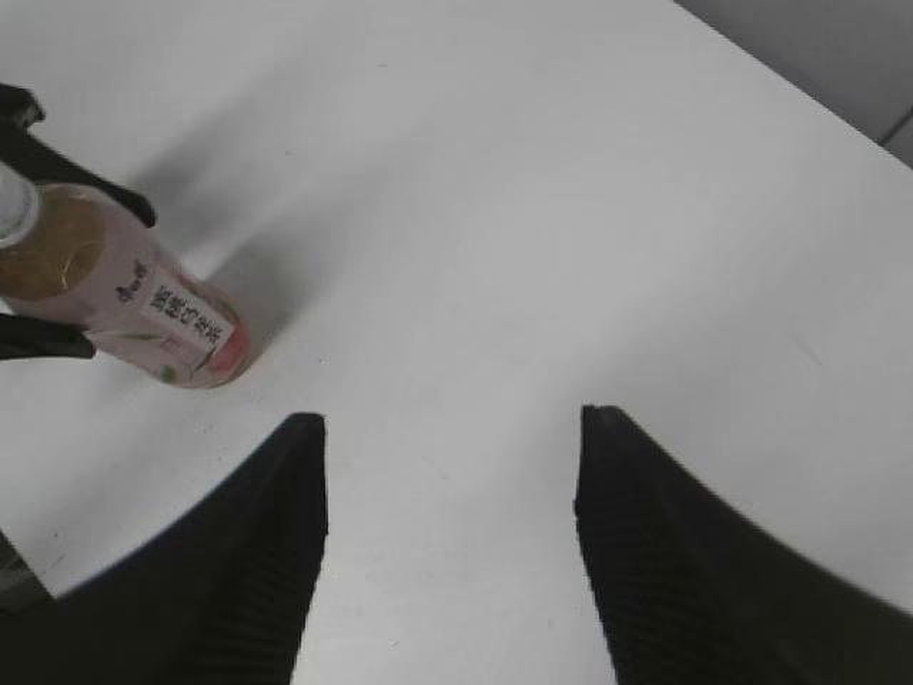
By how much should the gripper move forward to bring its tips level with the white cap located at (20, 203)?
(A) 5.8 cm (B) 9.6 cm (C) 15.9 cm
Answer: C
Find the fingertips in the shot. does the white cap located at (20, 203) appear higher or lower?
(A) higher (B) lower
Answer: A
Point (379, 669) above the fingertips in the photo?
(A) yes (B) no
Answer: B
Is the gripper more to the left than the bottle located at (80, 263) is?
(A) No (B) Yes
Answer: A
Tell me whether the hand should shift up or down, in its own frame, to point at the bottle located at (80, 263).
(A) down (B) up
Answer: A
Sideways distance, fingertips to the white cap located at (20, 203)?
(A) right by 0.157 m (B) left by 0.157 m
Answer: B
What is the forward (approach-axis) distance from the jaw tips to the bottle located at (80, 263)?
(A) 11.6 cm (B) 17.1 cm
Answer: B
